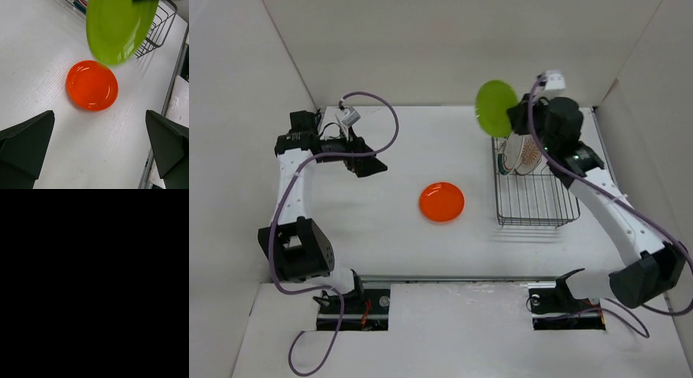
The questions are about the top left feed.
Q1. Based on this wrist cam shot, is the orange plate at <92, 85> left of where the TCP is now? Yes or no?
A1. Yes

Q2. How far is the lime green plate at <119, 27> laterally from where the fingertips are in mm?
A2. 28 millimetres to the right

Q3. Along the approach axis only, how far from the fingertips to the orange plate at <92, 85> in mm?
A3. Approximately 219 millimetres

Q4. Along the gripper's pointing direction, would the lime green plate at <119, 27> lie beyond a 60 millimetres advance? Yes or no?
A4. Yes

